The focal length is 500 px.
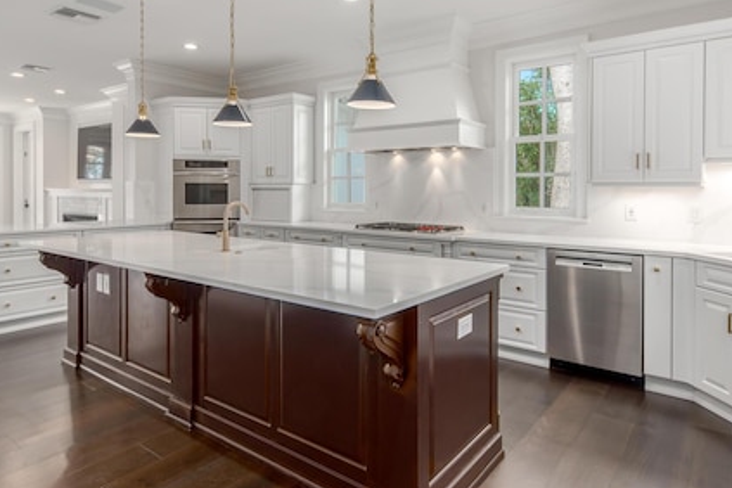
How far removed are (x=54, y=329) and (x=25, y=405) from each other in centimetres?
190

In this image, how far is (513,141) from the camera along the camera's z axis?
4534 millimetres

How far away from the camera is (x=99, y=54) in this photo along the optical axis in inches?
221

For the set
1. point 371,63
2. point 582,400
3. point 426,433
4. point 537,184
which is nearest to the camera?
point 426,433

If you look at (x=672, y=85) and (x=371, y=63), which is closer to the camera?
(x=371, y=63)

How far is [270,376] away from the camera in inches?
99.1

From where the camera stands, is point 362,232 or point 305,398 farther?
point 362,232

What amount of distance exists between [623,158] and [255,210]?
14.4ft

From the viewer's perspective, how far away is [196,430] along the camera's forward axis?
289 centimetres

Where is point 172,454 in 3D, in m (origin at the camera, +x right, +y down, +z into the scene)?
(-0.98, 1.06, 2.65)

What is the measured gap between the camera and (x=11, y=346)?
433 cm

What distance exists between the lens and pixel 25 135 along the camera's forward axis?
10105mm

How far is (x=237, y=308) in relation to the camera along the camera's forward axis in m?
2.63

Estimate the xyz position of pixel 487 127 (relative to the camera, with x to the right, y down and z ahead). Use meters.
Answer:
(1.13, -1.09, 4.60)

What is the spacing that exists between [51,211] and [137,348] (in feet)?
26.2

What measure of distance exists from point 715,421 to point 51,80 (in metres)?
8.32

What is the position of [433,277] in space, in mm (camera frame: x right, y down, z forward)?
(301, 143, 2225)

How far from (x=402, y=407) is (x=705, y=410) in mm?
2279

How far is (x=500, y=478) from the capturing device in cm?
243

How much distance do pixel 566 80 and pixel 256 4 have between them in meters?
2.70

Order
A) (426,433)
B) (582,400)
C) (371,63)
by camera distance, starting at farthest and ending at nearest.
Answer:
(582,400) → (371,63) → (426,433)

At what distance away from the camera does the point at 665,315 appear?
10.8 feet

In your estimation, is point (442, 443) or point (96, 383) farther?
point (96, 383)
